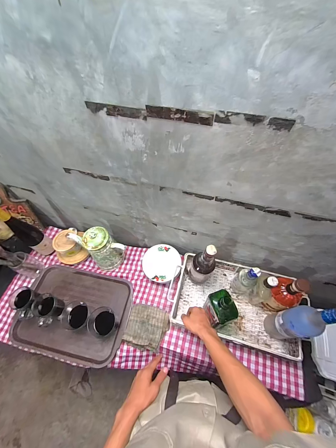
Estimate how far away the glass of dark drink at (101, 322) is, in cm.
68.1
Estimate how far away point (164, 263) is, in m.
0.738
